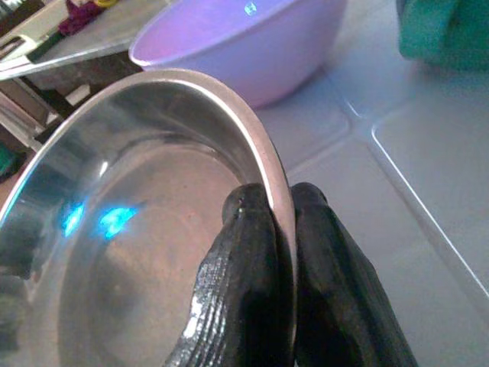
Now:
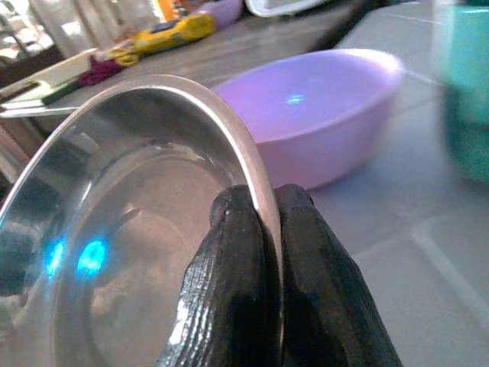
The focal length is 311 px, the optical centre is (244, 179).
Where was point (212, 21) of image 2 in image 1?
out of view
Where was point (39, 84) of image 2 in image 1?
[22, 40]
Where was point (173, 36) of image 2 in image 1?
out of view
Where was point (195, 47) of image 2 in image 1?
out of view
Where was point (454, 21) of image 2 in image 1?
out of view
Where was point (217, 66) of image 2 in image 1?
out of view
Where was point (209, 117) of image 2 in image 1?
on the gripper
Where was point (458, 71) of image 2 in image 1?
out of view
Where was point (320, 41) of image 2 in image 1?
out of view
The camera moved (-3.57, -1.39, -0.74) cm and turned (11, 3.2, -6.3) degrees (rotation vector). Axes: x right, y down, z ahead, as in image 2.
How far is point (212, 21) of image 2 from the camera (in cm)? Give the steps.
In image 1: out of view, so can't triangulate
Depth ≈ 92.1 cm
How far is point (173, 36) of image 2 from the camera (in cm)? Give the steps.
In image 1: out of view, so can't triangulate
Depth ≈ 88.6 cm
